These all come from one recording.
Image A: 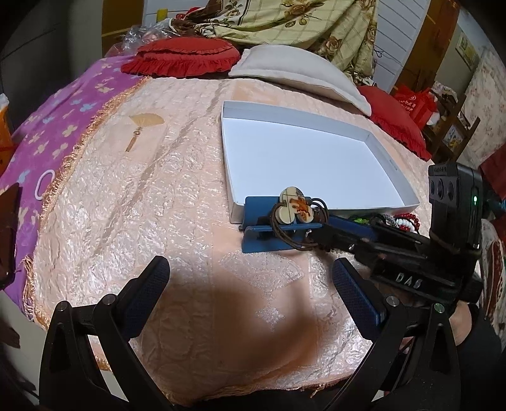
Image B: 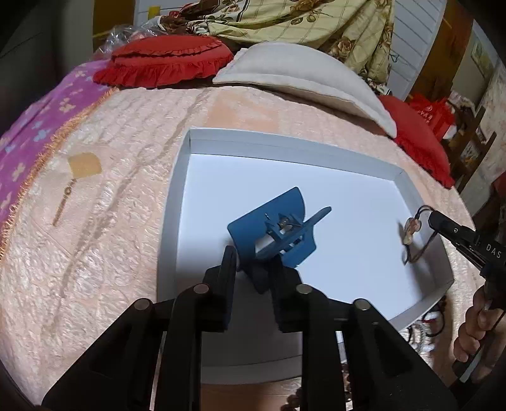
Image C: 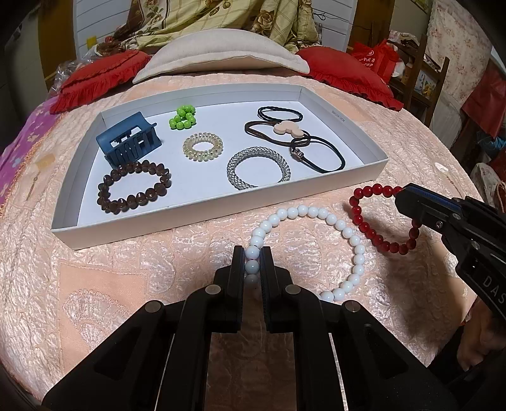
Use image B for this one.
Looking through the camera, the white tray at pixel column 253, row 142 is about 20.4 cm away.
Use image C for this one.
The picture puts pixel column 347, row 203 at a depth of 17.0 cm.
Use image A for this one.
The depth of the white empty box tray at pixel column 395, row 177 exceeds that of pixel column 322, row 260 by 12.2 cm.
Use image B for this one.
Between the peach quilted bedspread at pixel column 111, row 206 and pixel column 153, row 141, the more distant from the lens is pixel column 153, row 141.
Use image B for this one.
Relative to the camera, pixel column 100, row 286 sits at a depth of 10.1 cm.
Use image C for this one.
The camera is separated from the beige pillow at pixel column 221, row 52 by 34.2 cm.
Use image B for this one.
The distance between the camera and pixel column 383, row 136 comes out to 36.9 cm.
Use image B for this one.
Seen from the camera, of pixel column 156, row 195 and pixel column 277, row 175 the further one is pixel column 277, row 175.
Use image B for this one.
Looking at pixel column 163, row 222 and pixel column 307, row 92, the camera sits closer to pixel column 163, row 222.
